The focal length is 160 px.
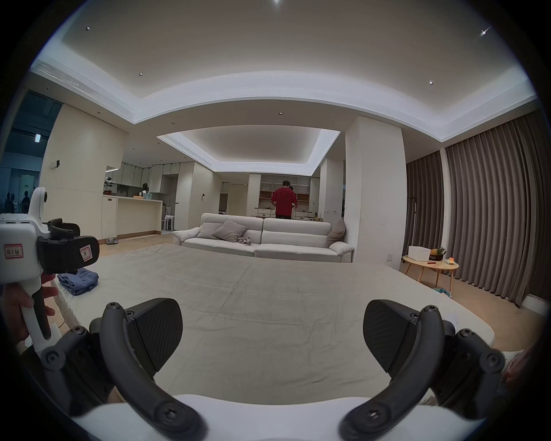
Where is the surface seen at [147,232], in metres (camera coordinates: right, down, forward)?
(-3.464, 0.323, 3.498)

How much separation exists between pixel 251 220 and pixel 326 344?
2490 millimetres

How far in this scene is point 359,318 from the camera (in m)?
0.470

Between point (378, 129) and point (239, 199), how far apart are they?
6.487 m

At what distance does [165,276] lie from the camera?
0.658 m

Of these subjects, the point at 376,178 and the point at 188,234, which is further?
the point at 188,234

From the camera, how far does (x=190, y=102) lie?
6.133 feet

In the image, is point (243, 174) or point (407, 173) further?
point (243, 174)

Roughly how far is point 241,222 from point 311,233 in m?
1.198

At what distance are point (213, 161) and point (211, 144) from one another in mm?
1518

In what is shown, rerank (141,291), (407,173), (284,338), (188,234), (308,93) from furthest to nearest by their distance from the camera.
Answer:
(407,173)
(188,234)
(308,93)
(141,291)
(284,338)

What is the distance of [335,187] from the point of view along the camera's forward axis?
152.76 inches

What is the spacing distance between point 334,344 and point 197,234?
2.650 meters

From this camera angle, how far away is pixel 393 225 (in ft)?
6.204

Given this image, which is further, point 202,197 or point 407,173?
point 202,197

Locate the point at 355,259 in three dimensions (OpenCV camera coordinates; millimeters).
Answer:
(1047, 513, 1947)

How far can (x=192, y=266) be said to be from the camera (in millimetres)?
868

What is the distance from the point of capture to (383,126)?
1843 millimetres

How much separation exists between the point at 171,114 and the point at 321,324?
10.562 ft

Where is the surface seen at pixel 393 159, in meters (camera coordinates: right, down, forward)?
(1.708, -0.893, 1.856)

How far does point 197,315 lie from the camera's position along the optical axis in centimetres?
43.1

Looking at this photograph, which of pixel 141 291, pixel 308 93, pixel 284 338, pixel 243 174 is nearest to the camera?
pixel 284 338

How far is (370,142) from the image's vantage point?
187.3 cm
